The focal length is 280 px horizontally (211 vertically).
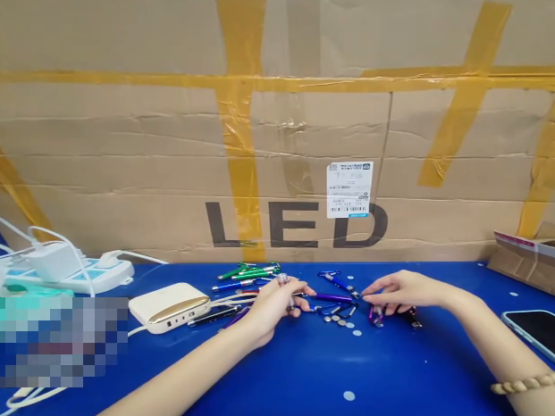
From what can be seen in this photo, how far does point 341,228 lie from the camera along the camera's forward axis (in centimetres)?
51.7

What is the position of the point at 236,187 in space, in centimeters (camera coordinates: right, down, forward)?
(-6.8, -4.2, 50.5)

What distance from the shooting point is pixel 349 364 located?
277 mm

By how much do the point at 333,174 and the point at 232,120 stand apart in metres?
0.186

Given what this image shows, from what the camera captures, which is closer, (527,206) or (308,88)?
(308,88)

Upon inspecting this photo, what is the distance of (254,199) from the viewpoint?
51.2 centimetres

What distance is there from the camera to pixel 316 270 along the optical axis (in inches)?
20.30

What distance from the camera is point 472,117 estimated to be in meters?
0.423

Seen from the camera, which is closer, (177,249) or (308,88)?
(308,88)

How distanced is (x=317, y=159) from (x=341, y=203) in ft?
0.356

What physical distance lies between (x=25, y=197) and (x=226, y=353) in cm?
51.3

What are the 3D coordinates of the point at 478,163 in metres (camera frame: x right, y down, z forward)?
(0.335, -0.097, 0.454)

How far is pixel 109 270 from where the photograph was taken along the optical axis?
0.492 m

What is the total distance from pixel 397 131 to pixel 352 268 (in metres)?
0.319

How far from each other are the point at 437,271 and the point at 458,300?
0.885 ft

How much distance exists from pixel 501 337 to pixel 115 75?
62.6cm

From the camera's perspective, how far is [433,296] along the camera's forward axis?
0.278 m

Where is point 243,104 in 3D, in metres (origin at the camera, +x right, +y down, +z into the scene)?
(-0.046, -0.192, 0.449)

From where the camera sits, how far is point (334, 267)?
0.526 m

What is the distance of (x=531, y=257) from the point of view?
0.414 meters
